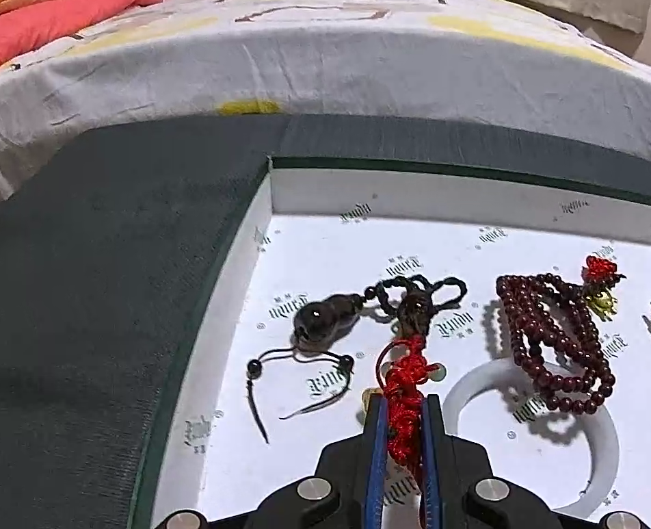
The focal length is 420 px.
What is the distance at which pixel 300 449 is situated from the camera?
13.2cm

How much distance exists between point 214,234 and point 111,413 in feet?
0.372

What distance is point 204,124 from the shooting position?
1.326 ft

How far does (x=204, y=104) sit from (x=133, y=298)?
32.7 cm

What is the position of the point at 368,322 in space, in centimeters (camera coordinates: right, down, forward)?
(1.8, 2.4, 17.4)

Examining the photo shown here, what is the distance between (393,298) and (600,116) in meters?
0.379

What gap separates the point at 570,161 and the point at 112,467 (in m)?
0.414

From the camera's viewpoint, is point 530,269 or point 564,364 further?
point 530,269

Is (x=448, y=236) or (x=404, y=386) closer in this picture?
(x=404, y=386)

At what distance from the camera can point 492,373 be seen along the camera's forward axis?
14.3 cm

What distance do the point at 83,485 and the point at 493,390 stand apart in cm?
16.0

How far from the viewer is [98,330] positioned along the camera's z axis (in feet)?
0.580

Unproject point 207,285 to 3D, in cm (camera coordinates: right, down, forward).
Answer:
(-4.4, 0.7, 15.4)

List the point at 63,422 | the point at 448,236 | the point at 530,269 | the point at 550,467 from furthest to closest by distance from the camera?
1. the point at 448,236
2. the point at 530,269
3. the point at 63,422
4. the point at 550,467

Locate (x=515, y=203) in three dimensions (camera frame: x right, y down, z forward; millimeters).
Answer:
(104, -36, 217)

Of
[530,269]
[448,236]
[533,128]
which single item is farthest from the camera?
[533,128]

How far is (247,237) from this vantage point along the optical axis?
0.193m

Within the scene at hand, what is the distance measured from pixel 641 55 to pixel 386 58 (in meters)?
1.853

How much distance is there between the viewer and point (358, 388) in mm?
150

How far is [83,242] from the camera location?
0.756 feet

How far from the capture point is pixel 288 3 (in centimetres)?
67.5

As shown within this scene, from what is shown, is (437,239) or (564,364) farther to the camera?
(437,239)

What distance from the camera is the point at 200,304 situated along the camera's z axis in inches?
5.76
